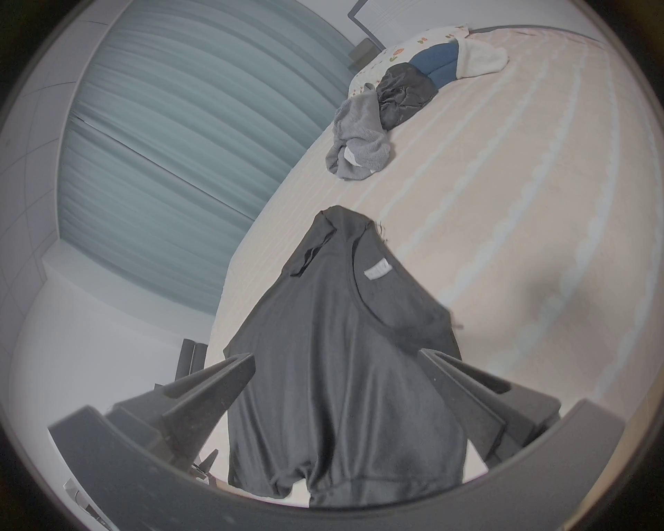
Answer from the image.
The actual distance between the spot at pixel (380, 265) and the spot at pixel (222, 213) is close to 1.679 m.
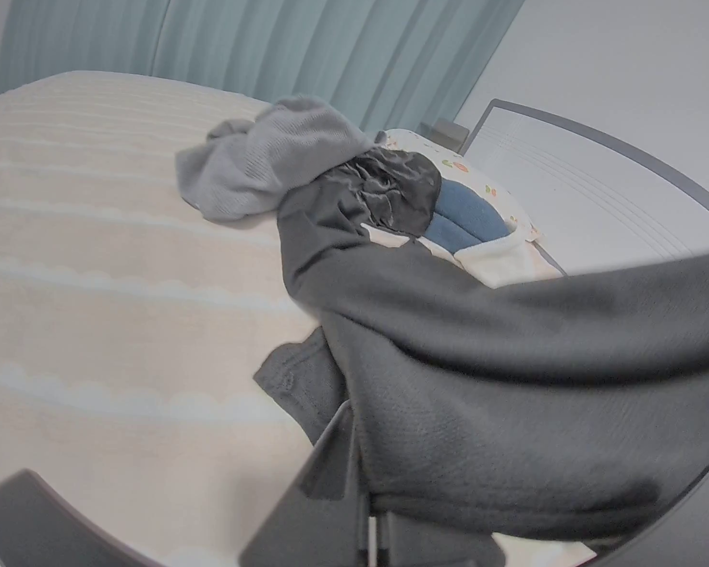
The actual distance between the spot at pixel (188, 271) and the spot at pixel (212, 236) is close to 0.047 m.
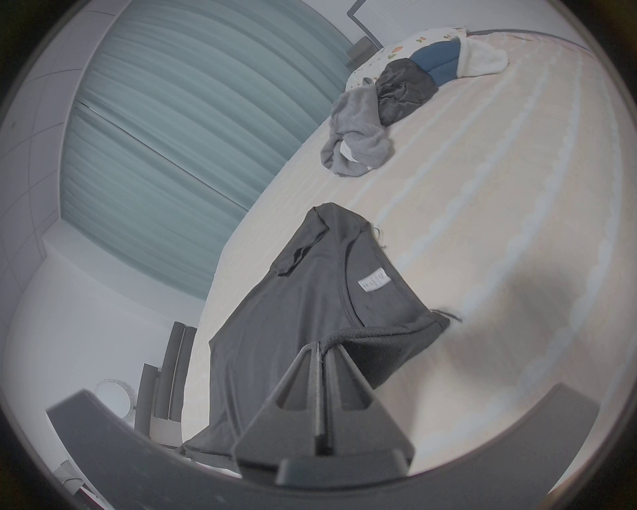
The actual distance between the spot at pixel (416, 257) and the spot at pixel (201, 213) is close to 1.840 m.
